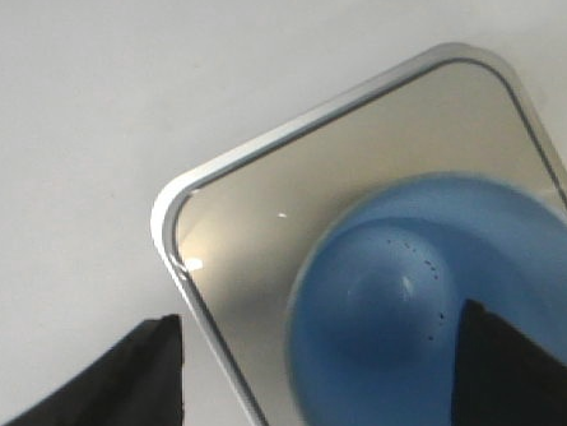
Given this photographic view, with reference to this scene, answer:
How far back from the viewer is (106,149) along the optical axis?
242mm

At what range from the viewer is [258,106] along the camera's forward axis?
0.246m

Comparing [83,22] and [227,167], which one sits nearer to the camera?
[227,167]

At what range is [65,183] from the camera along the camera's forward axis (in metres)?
0.241

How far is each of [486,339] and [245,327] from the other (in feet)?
0.380

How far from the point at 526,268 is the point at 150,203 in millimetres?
141

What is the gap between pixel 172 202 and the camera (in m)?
0.216

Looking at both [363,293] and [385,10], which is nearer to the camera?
[363,293]

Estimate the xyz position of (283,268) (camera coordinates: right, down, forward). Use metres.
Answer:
(0.000, 0.018, 0.208)

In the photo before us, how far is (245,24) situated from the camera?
0.246m

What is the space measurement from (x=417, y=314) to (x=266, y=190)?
0.065 meters

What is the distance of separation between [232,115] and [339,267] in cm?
7.7

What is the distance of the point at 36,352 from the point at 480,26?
21.6 cm

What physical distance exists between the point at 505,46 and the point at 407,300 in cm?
12.0

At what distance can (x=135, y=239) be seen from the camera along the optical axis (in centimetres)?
24.2

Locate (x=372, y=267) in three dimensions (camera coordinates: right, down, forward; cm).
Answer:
(3.0, 1.8, 20.9)

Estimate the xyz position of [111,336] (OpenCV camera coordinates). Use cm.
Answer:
(-6.5, 4.6, 24.1)

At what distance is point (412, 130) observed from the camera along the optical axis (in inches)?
8.45

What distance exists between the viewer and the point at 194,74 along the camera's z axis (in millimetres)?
244

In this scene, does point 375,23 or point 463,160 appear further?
point 375,23

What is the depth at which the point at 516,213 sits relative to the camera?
0.517 feet
